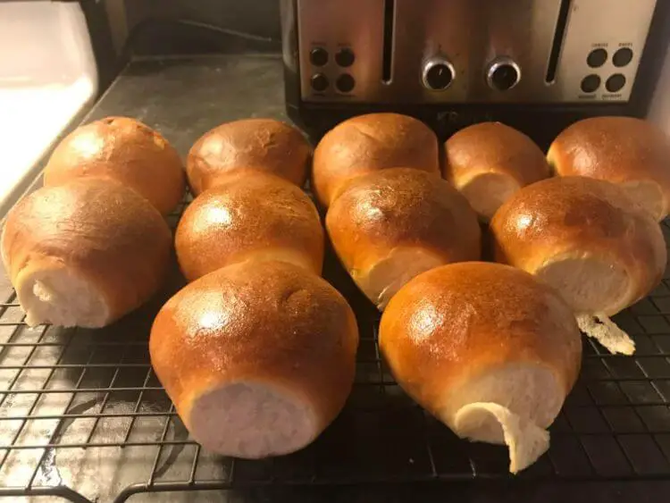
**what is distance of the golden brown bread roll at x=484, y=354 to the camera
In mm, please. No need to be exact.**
369

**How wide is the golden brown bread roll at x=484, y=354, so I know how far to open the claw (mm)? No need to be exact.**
78

